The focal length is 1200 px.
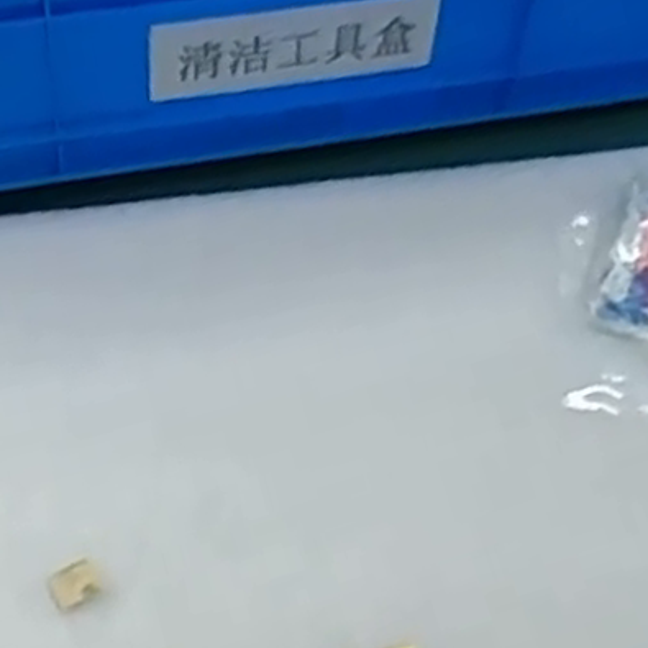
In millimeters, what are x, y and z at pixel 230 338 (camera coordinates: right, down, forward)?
(-29, 4, 366)

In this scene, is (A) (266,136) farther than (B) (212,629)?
Yes

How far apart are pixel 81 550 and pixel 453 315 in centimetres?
13.9

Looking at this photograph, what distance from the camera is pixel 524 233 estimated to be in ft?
1.339

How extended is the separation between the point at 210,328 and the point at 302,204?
0.219 feet

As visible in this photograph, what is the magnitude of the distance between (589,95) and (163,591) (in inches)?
10.22

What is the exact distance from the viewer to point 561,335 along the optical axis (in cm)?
38.4

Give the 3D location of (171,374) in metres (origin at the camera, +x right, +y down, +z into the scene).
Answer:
(-0.046, 0.015, 0.356)

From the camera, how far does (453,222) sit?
0.408m

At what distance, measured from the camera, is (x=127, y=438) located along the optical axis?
343 millimetres

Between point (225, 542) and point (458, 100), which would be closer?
point (225, 542)

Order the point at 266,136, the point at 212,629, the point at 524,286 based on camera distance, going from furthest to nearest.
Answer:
the point at 266,136, the point at 524,286, the point at 212,629

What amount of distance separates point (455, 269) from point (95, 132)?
13.0cm

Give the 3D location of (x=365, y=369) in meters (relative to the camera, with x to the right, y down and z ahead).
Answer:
(0.012, 0.014, 0.365)

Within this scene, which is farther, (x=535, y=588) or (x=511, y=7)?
(x=511, y=7)

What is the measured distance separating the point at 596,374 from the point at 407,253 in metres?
0.071

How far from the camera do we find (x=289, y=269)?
1.267ft

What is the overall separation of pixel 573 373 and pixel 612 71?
0.468 ft

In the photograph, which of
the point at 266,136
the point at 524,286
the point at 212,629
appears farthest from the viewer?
the point at 266,136

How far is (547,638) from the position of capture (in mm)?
318

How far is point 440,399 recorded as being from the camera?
0.361 meters

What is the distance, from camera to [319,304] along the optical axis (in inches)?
14.94

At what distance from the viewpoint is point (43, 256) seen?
1.249 feet
